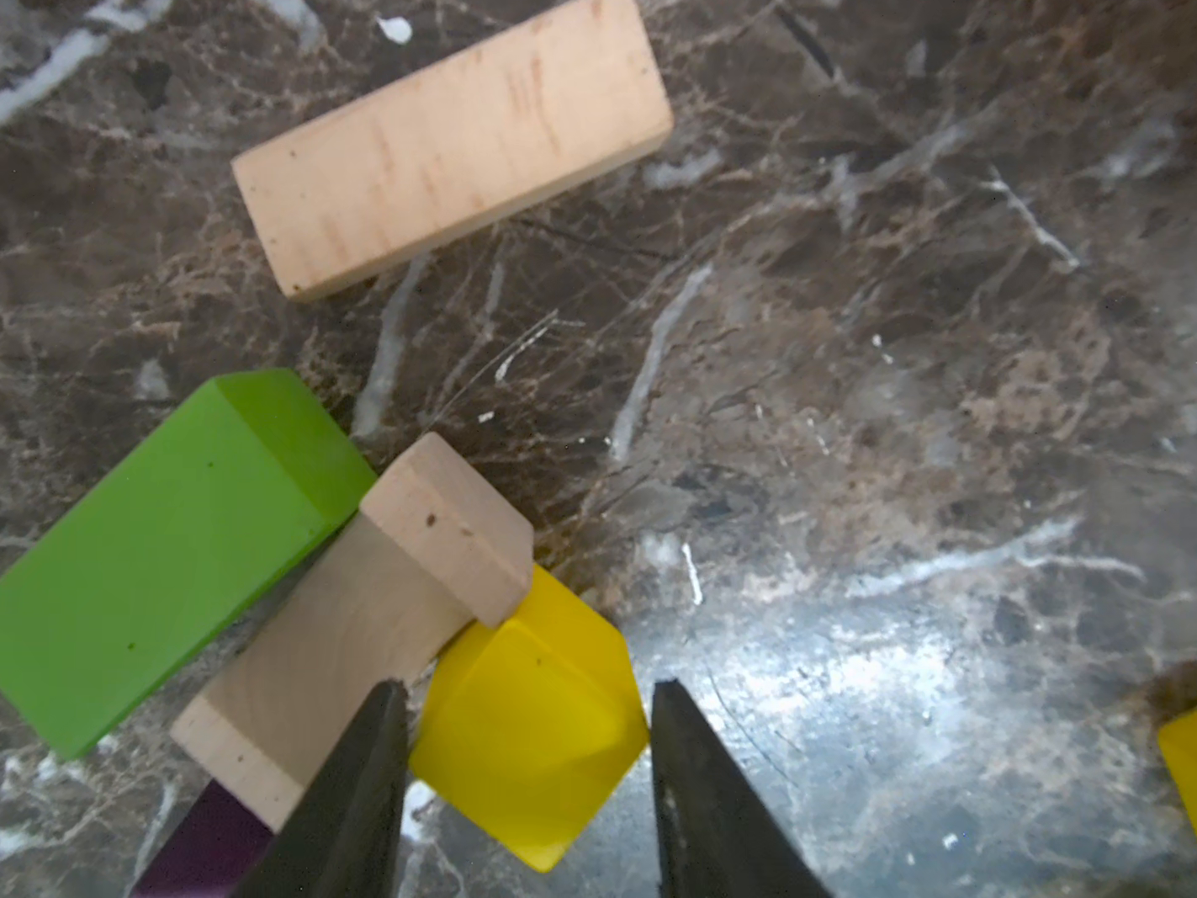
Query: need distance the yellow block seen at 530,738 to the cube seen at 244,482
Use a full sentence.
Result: The real-world distance between the yellow block seen at 530,738 and the cube seen at 244,482 is approximately 5.9cm.
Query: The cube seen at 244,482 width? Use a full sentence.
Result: The cube seen at 244,482 measures 2.9cm across.
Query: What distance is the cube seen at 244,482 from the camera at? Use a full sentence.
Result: The z-distance from the camera to the cube seen at 244,482 is 8.9cm.
